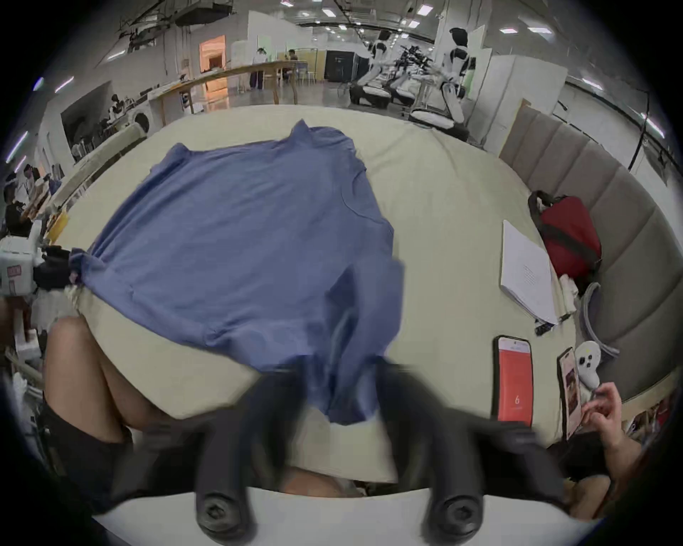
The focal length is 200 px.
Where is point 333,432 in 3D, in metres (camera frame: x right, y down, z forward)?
(-0.007, 0.145, 0.147)

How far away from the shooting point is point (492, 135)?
1915 mm

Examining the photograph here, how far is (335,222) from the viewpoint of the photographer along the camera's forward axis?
0.282 meters

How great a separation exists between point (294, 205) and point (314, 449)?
0.313 meters

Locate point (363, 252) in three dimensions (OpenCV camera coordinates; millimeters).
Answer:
(28, -27, 255)

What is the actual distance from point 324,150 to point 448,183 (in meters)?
0.301

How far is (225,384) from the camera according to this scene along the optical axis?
0.157 metres

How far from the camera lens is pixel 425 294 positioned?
23.7 centimetres

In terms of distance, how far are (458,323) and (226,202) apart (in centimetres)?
39.4

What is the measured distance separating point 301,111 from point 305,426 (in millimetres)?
1020

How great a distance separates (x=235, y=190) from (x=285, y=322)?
0.890ft

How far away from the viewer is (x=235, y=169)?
357 millimetres

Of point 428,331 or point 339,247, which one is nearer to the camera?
point 428,331

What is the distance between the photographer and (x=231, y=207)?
0.288 m

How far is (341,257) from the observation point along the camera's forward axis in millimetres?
248

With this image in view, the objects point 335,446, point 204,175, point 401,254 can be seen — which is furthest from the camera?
point 204,175

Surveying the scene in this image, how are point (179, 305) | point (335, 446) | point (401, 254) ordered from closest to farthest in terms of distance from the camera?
point (335, 446)
point (179, 305)
point (401, 254)

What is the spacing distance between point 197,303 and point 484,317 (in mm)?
362

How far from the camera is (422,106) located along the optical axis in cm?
304.3

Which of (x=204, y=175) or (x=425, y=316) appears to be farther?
(x=204, y=175)

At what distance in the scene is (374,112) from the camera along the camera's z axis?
8.210 ft

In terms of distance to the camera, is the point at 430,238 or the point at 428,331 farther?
the point at 430,238

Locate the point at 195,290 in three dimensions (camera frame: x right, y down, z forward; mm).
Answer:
(-175, 20, 202)
